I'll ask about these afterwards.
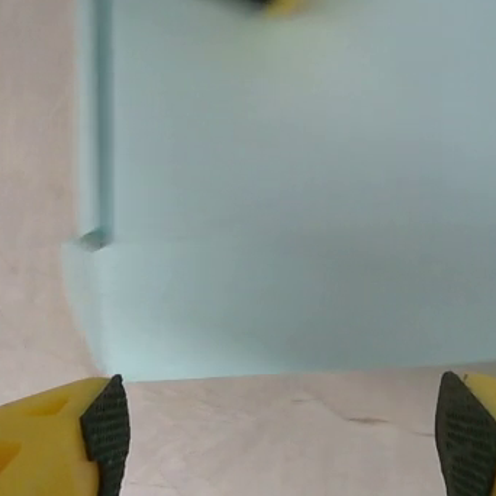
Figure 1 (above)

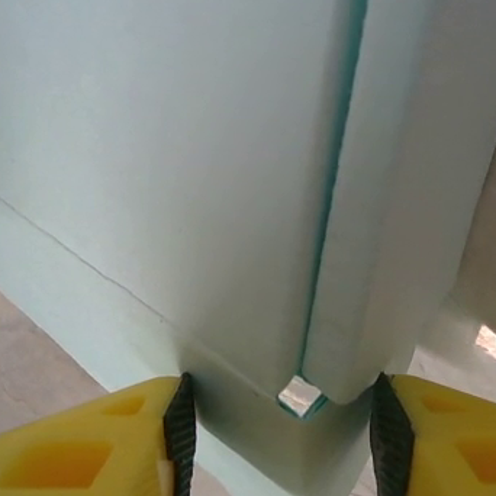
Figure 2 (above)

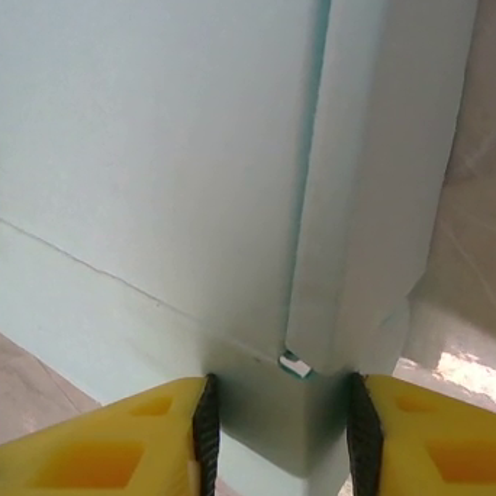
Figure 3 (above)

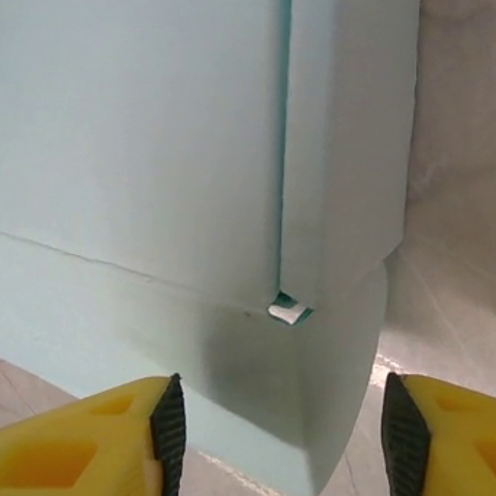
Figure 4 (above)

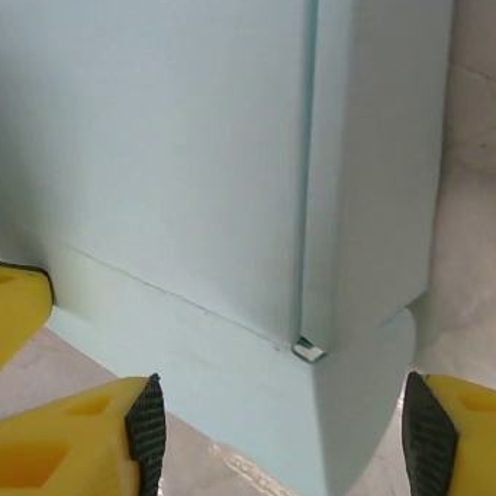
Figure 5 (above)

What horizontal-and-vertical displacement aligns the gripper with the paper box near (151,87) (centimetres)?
2.6 cm left, 4.0 cm up.
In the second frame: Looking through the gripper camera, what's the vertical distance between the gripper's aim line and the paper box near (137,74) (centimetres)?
5.3 cm up.
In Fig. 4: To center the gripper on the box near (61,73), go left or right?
Left.
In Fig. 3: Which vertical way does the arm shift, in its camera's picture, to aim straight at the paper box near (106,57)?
Up.
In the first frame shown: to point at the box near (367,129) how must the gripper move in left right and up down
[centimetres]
3.1 cm right, 0.4 cm up.
